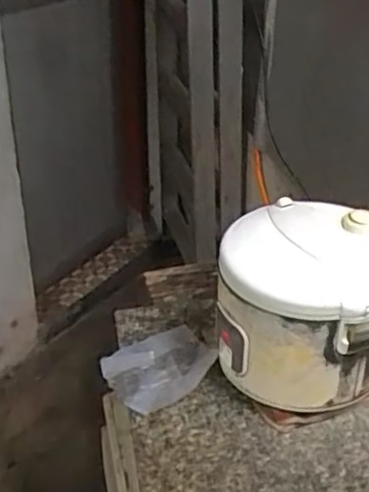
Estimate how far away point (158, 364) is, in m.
0.955
